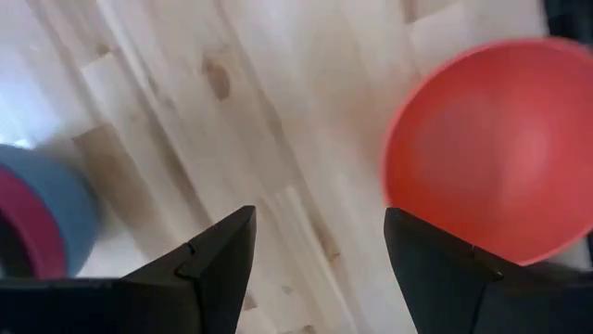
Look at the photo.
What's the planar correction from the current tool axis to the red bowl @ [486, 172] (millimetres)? It's 142 mm to the right and 29 mm down in the gripper's frame.
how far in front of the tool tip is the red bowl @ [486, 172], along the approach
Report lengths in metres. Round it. Around 0.13 m to go.
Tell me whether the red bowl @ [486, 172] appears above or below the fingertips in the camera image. In the camera image, the red bowl @ [486, 172] is above the fingertips.
